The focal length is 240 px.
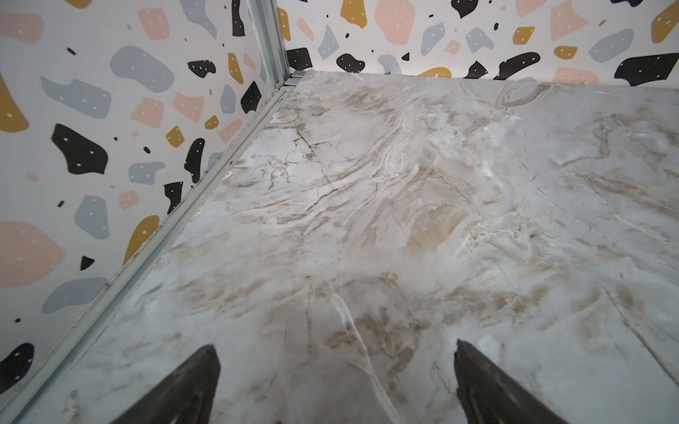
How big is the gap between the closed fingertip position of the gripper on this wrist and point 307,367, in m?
0.062

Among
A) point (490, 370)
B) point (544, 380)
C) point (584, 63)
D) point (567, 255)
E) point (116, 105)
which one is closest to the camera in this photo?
point (490, 370)

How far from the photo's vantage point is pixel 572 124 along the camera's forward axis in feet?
0.877

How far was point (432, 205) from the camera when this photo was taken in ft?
0.698

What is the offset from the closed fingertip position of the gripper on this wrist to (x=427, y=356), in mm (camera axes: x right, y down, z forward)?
(55, 26, 48)

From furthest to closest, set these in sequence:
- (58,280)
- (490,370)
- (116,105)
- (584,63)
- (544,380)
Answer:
(584,63) → (116,105) → (58,280) → (544,380) → (490,370)

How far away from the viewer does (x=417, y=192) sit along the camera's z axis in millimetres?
223

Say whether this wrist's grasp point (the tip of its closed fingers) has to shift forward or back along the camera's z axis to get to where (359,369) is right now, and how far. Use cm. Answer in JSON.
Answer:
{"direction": "forward", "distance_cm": 4.7}

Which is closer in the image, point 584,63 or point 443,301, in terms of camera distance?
point 443,301

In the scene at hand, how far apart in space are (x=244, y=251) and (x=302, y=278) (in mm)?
57

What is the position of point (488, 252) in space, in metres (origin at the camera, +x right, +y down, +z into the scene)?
(0.117, 0.023, 0.181)

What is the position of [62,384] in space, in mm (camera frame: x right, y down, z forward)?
(-174, 97, 150)

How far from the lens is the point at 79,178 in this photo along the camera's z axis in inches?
8.23

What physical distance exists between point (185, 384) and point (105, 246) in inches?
9.46

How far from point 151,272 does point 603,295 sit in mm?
329

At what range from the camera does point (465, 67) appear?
36.6 cm

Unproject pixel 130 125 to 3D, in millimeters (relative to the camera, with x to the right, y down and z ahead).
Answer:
(-207, -90, 240)

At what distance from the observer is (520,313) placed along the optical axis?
15.4 cm

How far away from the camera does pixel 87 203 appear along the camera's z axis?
0.217 meters

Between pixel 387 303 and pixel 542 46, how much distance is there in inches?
16.00

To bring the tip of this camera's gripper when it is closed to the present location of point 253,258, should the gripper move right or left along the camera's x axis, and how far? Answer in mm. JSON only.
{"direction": "left", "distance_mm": 67}

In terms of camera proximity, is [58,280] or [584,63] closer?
[58,280]

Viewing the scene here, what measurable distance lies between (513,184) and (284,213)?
0.215 metres

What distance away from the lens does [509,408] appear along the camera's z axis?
0.063 meters

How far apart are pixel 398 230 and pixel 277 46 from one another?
37.3 centimetres

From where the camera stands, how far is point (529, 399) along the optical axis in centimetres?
6.5

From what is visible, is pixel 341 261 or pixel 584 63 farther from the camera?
pixel 584 63
